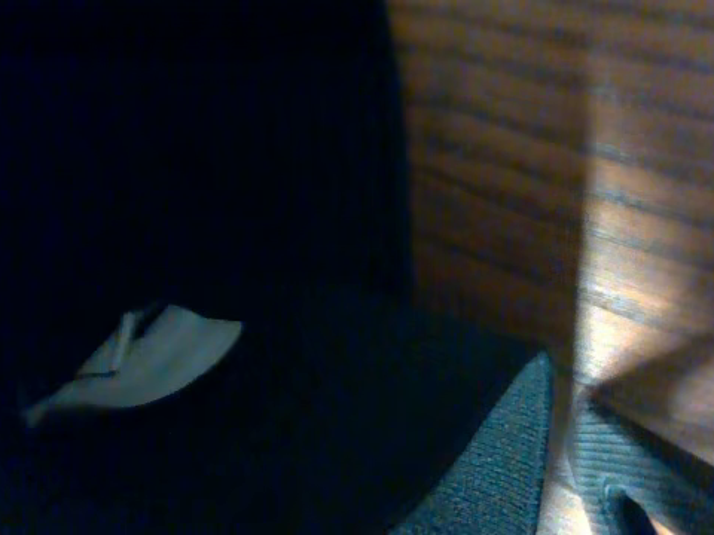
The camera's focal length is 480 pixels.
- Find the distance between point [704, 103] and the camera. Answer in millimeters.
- About 69 mm.
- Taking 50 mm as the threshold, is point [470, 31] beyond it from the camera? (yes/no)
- yes
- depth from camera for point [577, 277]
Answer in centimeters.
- Somewhere near 8.6 cm.
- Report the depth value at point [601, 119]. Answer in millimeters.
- Maybe 75 mm.
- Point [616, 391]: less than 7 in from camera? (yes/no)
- yes
